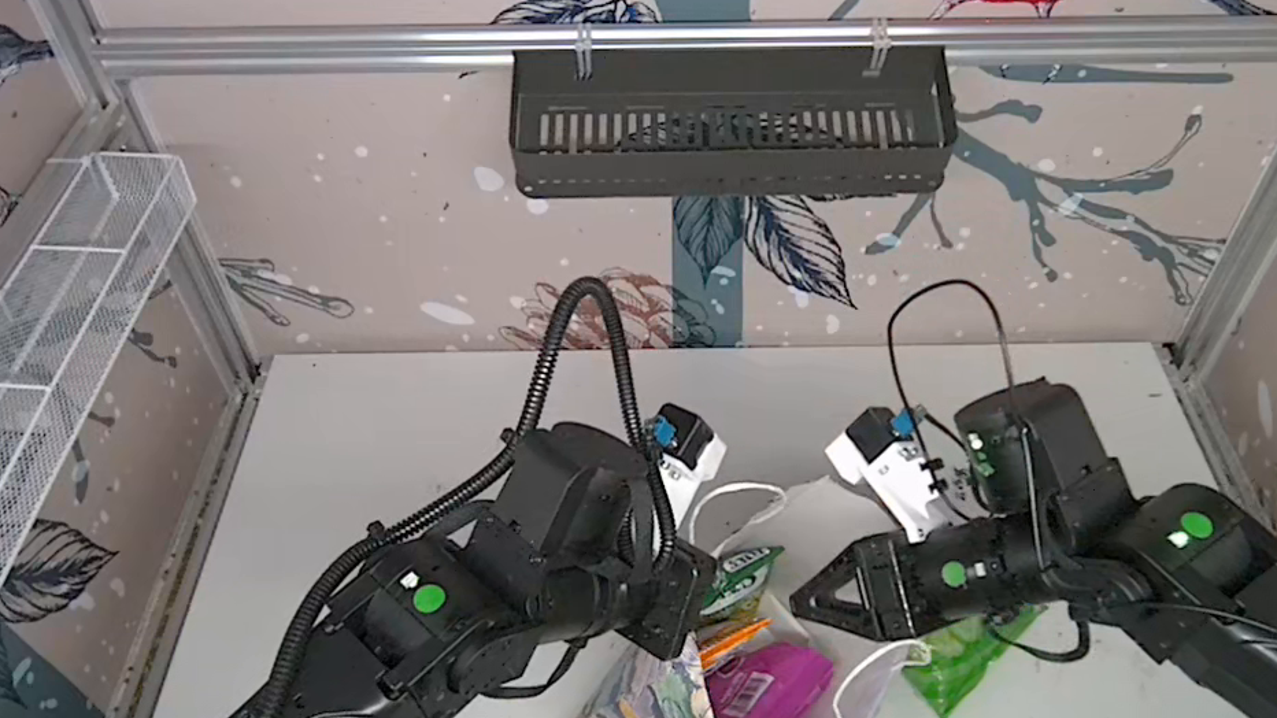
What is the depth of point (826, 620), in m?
0.660
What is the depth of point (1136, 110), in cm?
103.0
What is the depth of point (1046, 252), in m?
1.172
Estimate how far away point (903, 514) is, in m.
0.630
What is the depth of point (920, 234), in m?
1.154
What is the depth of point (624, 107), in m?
0.963
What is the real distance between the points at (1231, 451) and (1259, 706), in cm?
83.2
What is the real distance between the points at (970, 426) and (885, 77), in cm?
51.5
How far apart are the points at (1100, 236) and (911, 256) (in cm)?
21.5
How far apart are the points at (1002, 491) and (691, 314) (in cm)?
71.3
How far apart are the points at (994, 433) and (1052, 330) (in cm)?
76.0
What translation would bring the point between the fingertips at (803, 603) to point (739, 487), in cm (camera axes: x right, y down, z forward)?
-4.9, -8.4, -5.7
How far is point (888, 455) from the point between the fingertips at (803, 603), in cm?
12.8
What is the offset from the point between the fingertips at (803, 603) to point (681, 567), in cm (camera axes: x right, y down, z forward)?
-8.7, -3.6, -9.2
